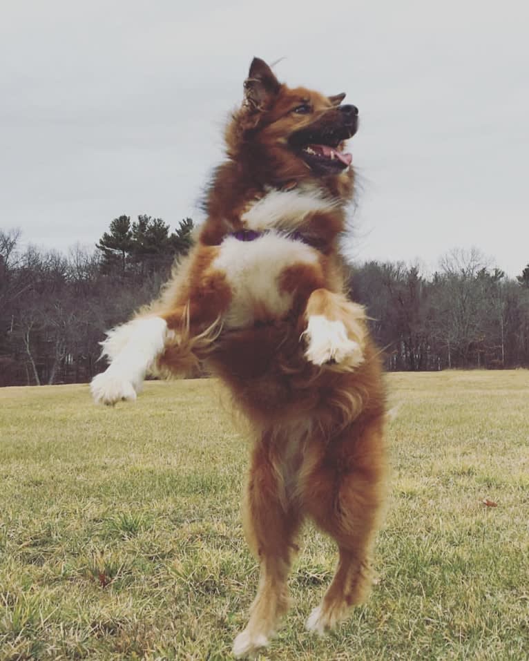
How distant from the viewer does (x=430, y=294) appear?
147 feet

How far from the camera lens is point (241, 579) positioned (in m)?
3.75

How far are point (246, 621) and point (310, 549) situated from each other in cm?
106

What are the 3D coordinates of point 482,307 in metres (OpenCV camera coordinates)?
(16.65, -1.79, 47.41)

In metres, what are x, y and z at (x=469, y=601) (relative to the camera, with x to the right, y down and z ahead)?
(1.12, 1.48, 3.39)

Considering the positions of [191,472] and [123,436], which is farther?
[123,436]

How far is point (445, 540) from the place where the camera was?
4.33m

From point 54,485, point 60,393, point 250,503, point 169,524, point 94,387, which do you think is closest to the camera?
point 94,387

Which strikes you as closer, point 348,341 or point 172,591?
point 348,341

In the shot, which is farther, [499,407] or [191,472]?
[499,407]

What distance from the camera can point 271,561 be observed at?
3166 millimetres

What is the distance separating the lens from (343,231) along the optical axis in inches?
129

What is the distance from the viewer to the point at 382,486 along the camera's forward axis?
10.2 feet

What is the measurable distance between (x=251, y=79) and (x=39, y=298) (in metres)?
39.3

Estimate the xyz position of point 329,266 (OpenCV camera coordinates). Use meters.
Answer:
(0.31, -0.31, 3.02)

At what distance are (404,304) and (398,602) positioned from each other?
31.3 metres

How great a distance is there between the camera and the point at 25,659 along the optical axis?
290 cm

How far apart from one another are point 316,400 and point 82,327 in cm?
3680

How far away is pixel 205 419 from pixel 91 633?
8.99 m

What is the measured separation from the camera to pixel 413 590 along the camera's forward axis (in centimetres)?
358

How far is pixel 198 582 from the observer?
3.68m

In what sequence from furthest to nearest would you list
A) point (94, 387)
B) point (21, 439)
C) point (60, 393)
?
point (60, 393), point (21, 439), point (94, 387)

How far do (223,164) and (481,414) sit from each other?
10.2m
